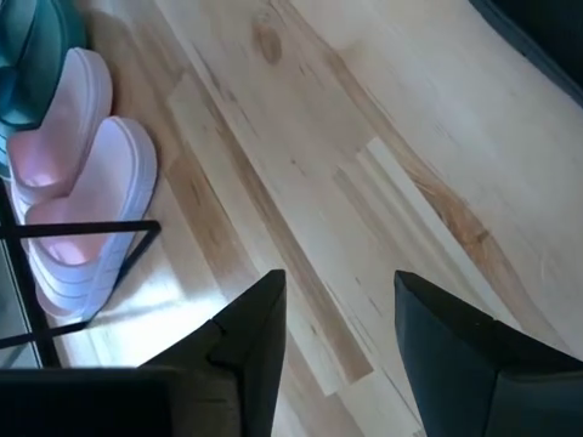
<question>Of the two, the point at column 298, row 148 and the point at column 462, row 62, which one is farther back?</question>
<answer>the point at column 298, row 148</answer>
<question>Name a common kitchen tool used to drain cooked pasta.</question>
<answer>A colander</answer>
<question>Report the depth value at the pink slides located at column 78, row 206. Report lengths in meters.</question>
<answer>0.409 m</answer>
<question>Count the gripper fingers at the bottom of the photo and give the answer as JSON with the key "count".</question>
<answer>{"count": 2}</answer>
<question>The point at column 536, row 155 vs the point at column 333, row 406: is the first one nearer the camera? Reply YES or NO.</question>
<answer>YES</answer>
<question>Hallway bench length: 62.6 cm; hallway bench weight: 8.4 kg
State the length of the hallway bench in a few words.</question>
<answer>62.6 cm</answer>
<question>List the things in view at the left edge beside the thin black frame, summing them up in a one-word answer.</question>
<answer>Footwear</answer>
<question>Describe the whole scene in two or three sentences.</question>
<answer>The camera looks down at a wood-patterned floor in mixed light and darker brown tones, with two black gripper fingers reaching in from the bottom. On the left, a pair of pink slides and some teal footwear sit by a thin black frame. Part of a dark object shows in the top right corner.</answer>
